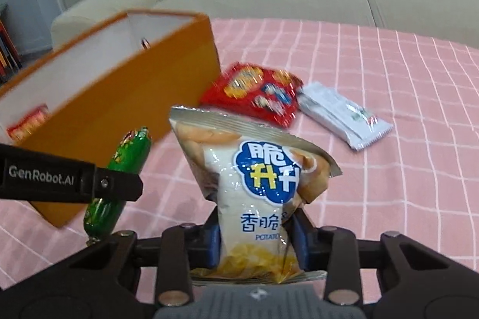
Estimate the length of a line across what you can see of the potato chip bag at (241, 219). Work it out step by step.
Physical size ≈ 6.9 cm
Endpoints: (232, 279), (258, 124)
Size in pixels = √((258 − 232)² + (279 − 124)²) = 157 px
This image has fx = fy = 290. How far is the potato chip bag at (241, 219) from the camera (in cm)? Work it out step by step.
Distance = focal length × physical size ÷ size in pixels = 290 × 6.9 ÷ 157 = 12.7 cm
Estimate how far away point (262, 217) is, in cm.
11.2
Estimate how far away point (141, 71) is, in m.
0.283
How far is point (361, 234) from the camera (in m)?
0.228
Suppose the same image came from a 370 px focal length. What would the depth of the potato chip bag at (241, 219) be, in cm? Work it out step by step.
Distance = focal length × physical size ÷ size in pixels = 370 × 6.9 ÷ 157 = 16.3 cm
